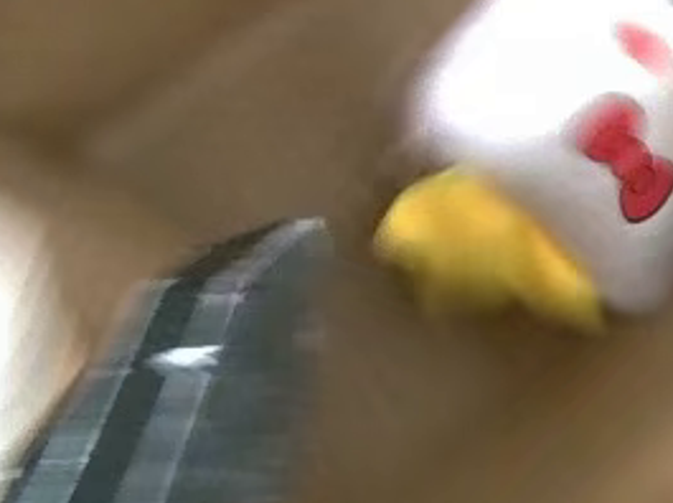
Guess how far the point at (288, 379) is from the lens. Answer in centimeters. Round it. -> 9
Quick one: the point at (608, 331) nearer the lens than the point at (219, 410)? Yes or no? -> no
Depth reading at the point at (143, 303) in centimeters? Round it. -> 8
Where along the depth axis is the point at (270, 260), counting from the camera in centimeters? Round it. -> 9
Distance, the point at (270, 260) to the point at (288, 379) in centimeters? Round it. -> 1
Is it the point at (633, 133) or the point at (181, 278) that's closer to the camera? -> point at (181, 278)
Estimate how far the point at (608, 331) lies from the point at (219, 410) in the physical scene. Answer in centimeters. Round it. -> 14
